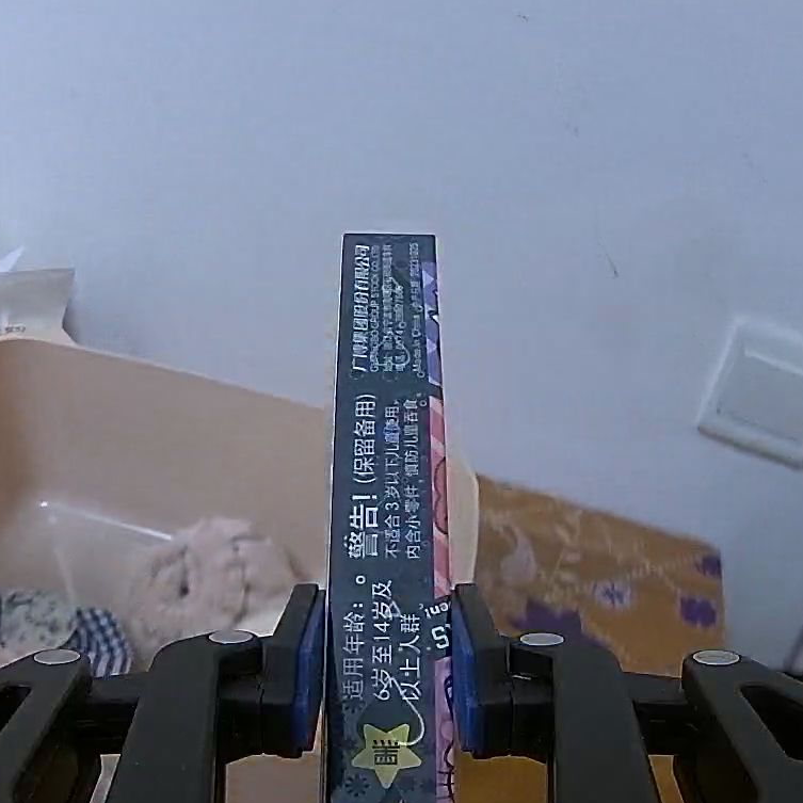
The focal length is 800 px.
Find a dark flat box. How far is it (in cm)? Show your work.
Position in the image: (386, 483)
Opposite edges: (330, 530), (447, 532)
Span in the image = sqrt((447 - 330)^2 + (532 - 530)^2) = 117 px
True span: about 1.9 cm
Distance from the camera = focal length * true span / span in the image = 800 * 1.9 / 117 = 13.0 cm
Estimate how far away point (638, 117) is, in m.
0.443
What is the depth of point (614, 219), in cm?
47.7
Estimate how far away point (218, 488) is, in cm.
44.7
